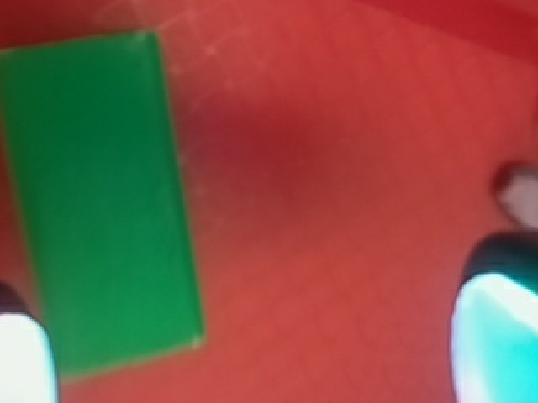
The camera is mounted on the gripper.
**Grasp planning: width of the green block in millimeters? Format: JSON**
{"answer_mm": 31}

**Depth estimate for the green block, please. Give it in millimeters. Format: JSON**
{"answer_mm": 105}

**how long the green block in real life
Give it in millimeters. Format: JSON**
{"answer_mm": 65}

